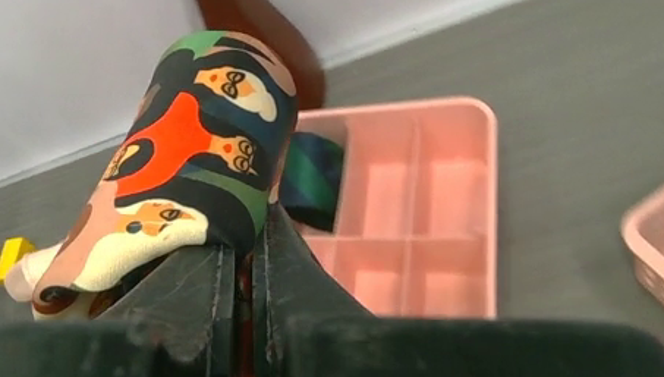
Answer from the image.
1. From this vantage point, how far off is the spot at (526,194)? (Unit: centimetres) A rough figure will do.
~56 cm
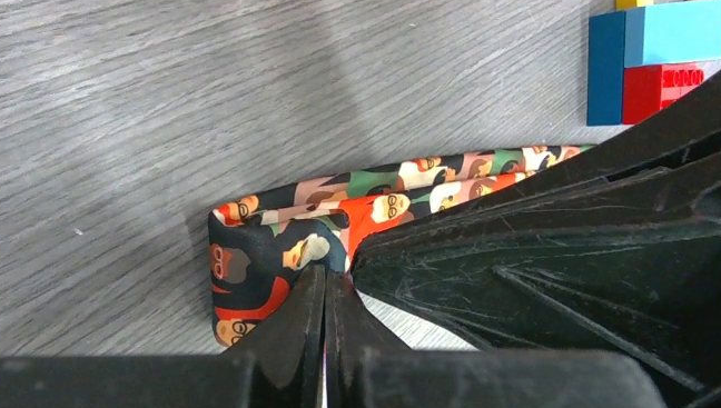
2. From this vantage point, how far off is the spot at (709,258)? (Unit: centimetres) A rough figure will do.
~10 cm
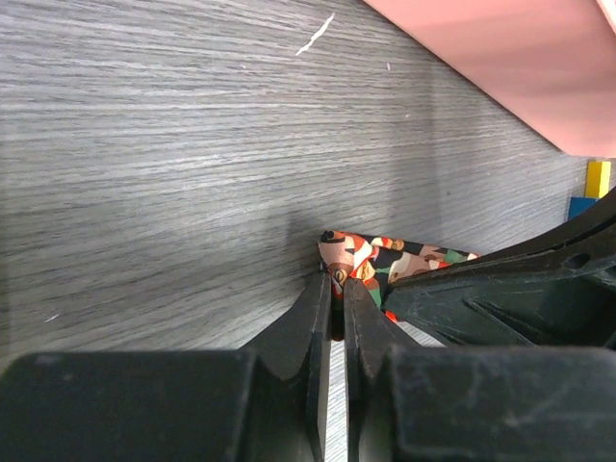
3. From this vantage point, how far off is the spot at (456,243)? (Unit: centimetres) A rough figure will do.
~24 cm
